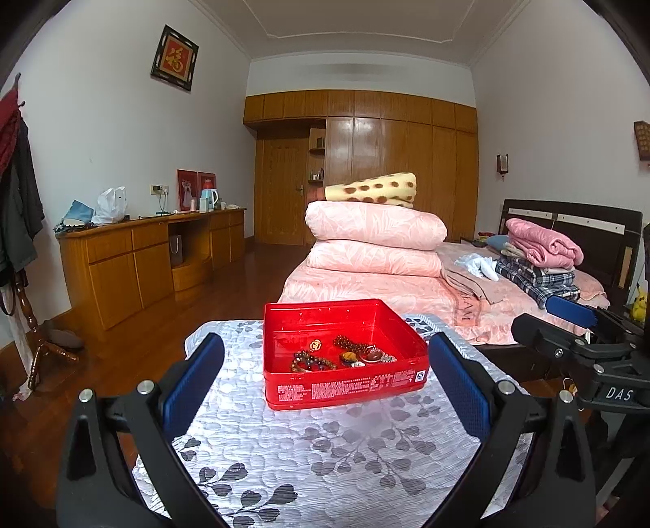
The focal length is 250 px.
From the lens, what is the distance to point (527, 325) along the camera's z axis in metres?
0.11

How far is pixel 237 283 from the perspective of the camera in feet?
7.13

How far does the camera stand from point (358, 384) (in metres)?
0.31

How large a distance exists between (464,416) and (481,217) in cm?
381.2

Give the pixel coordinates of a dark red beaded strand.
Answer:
(352, 345)

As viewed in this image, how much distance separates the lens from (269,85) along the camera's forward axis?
319.6 centimetres

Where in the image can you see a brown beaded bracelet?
(311,362)

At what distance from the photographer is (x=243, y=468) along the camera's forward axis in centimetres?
19.7

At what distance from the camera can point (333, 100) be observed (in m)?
3.15

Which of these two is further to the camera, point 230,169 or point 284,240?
point 284,240

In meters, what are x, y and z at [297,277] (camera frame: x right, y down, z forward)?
(-0.124, 0.044, 1.051)

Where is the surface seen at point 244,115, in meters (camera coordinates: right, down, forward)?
(-1.340, -2.467, 3.358)

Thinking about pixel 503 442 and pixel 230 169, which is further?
pixel 230 169

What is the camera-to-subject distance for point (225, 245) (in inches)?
100.28

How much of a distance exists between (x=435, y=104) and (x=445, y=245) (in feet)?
8.20

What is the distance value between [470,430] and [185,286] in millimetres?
2148

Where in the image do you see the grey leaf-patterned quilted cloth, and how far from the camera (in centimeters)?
[325,459], 22.4 centimeters

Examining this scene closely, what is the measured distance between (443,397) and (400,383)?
79mm

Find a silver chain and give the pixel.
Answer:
(388, 358)

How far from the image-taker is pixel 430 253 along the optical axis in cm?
112.5

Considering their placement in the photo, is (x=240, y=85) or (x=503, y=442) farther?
(x=240, y=85)
